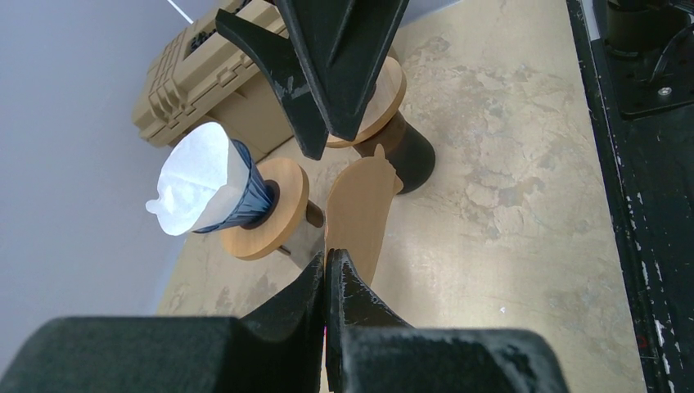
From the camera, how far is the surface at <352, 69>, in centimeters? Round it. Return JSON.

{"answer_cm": 17}

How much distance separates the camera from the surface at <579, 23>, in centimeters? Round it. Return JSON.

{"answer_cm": 45}

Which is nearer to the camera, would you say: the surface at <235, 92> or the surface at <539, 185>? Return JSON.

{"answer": "surface at <539, 185>"}

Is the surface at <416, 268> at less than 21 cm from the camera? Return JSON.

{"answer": false}

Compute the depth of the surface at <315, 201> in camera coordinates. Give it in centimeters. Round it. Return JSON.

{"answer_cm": 55}

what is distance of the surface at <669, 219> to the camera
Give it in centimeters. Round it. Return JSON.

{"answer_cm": 29}

